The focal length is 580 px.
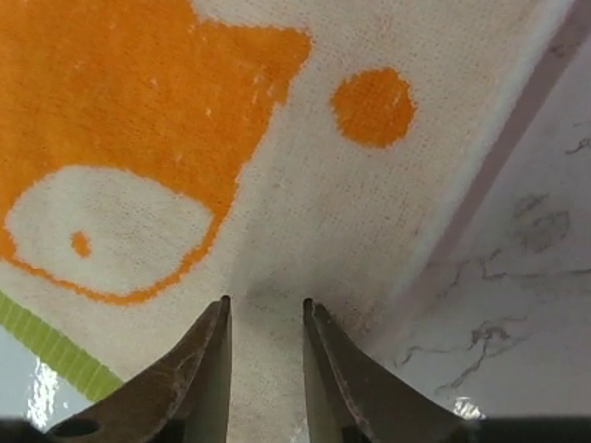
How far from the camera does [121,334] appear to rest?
178 millimetres

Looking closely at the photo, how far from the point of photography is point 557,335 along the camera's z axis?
13.7cm

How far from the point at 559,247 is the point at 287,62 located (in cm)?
7.7

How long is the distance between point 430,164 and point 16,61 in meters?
0.124

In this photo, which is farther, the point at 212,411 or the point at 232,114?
the point at 232,114

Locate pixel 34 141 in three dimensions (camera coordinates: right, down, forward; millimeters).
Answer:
(-79, -24, 172)

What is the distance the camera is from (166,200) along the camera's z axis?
0.162 metres

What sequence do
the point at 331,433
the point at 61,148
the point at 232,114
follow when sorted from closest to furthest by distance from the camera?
the point at 331,433 < the point at 232,114 < the point at 61,148

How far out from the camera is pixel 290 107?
143mm

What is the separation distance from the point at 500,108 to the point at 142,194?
0.317 ft

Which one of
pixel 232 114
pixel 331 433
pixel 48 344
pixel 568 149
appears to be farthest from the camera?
pixel 48 344

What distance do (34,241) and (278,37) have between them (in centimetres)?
10.3

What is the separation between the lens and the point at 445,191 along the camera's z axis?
13.6 centimetres

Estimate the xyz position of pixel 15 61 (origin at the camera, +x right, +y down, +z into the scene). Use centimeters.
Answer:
(-8.4, -4.8, 16.9)

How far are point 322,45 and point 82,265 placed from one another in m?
0.099

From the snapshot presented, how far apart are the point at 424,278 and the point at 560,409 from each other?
1.77 inches

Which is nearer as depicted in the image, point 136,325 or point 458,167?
point 458,167

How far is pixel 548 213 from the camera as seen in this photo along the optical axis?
13.2cm

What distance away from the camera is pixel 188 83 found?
0.496ft

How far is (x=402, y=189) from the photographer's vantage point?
139 mm

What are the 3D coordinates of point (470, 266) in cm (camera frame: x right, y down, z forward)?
(4.2, 1.1, 14.1)

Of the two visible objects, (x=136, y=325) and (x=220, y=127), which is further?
(x=136, y=325)

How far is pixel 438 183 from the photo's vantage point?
136mm
